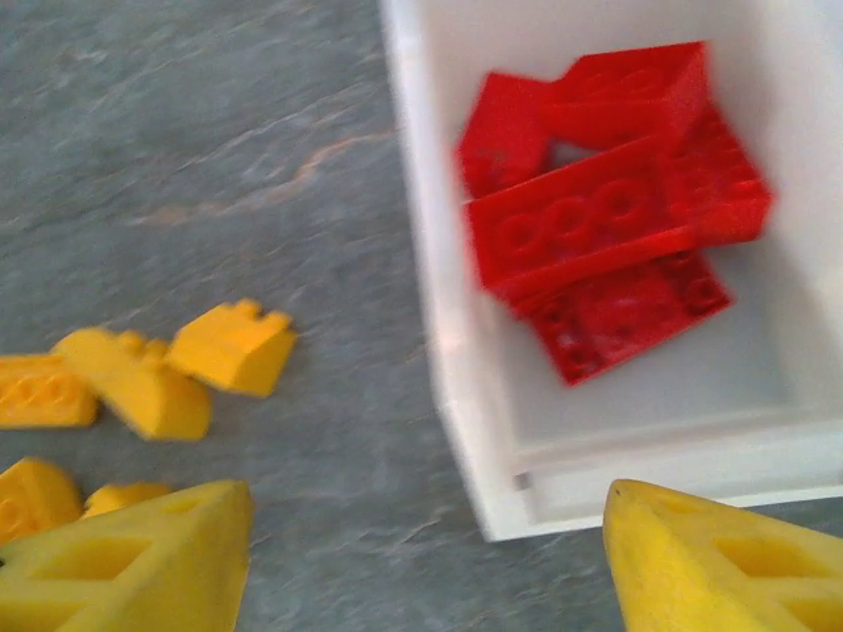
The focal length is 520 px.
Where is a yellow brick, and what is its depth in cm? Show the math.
Location: (235, 349)
Endpoints: (190, 323), (283, 365)
Apparent size = sqrt((283 - 190)**2 + (365 - 323)**2) = 102 px
Physical size ~ 4.1 cm
Depth = focal length * physical size / apparent size = 520 * 4.1 / 102 = 20.9 cm
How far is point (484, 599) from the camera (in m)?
0.184
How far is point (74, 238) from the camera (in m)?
0.265
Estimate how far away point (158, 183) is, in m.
0.263
